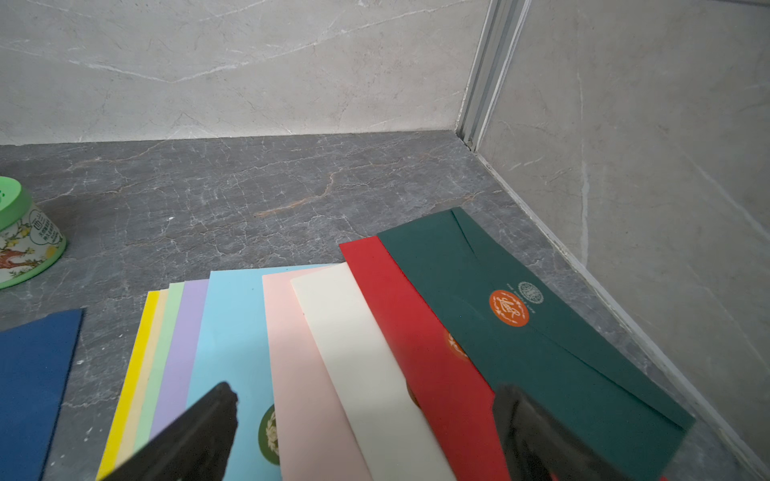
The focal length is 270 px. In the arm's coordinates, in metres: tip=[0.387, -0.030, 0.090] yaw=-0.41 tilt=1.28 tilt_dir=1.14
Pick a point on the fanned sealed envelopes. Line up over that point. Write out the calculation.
Fanned sealed envelopes: at (233, 332)
Where the gripper would land: (364, 453)
Offset right in the image ≈ -0.096 m
Offset up in the image ≈ 0.064 m
Image right, in the arm's axes = (cos(yaw), sin(yaw)) = (cos(-0.41), sin(-0.41)) = (0.917, -0.399)
Image up, in the arm's axes = (-sin(yaw), cos(yaw)) = (0.399, 0.917)
Move = offset right · image right + offset up · image up = -0.096 · (0.917, -0.399) + 0.064 · (0.399, 0.917) = (-0.062, 0.097) m
Target = tip + move = (0.387, -0.030) + (-0.062, 0.097) = (0.325, 0.067) m
Distance to move = √((-0.062)² + 0.097²) = 0.115 m
Lined up before the move (within 0.02 m)? 0.115 ≥ 0.02, so no
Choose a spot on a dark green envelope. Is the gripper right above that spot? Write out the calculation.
Dark green envelope: at (542, 332)
Where the gripper would land: (364, 453)
Offset right in the image ≈ 0.139 m
Offset up in the image ≈ 0.076 m
Image right, in the arm's axes = (cos(yaw), sin(yaw)) = (cos(-0.41), sin(-0.41)) = (0.917, -0.399)
Image up, in the arm's axes = (-sin(yaw), cos(yaw)) = (0.399, 0.917)
Move = offset right · image right + offset up · image up = 0.139 · (0.917, -0.399) + 0.076 · (0.399, 0.917) = (0.158, 0.014) m
Target = tip + move = (0.387, -0.030) + (0.158, 0.014) = (0.545, -0.016) m
Distance to move = √(0.158² + 0.014²) = 0.159 m
Lined up (within 0.02 m)? 0.159 ≥ 0.02, so no
